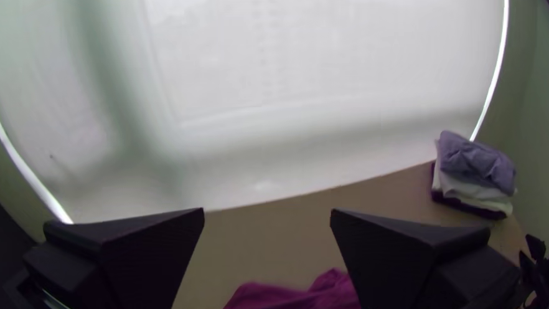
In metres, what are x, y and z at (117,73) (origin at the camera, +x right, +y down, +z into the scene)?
(-0.309, -0.165, 0.320)

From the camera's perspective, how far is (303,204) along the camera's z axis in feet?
1.764

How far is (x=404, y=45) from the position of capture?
0.412m

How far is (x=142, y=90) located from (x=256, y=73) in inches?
9.28

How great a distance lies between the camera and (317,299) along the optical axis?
323 millimetres

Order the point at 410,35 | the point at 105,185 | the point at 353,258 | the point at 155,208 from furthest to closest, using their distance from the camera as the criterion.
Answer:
the point at 155,208
the point at 105,185
the point at 410,35
the point at 353,258

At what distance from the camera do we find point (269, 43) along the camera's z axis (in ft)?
1.217

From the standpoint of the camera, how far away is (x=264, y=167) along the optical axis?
1.847ft

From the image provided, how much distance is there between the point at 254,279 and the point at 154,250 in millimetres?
411

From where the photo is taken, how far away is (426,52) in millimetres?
428

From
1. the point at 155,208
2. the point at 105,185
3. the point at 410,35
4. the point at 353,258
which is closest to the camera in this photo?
the point at 353,258

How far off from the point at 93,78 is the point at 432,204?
2.941ft

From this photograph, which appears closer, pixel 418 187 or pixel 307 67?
pixel 307 67

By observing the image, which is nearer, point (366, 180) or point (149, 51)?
point (149, 51)

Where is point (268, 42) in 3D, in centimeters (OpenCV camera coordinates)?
(-1.0, -21.3, 36.9)

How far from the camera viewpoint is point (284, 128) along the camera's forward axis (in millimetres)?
502

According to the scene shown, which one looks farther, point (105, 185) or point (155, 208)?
point (155, 208)

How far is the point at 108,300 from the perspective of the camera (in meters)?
0.034

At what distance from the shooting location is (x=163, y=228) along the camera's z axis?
0.066 metres

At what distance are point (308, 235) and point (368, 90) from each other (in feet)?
1.237

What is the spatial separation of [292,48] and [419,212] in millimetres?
520

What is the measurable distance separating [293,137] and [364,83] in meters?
0.222

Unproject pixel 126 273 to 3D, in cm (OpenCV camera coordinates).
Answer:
(-4.3, 3.5, 4.4)
